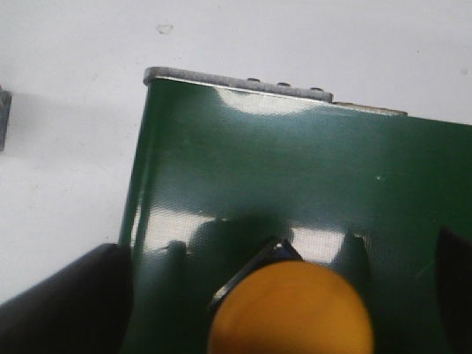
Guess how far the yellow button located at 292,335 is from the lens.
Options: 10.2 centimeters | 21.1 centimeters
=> 10.2 centimeters
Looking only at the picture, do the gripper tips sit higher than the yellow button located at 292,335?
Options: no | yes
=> yes
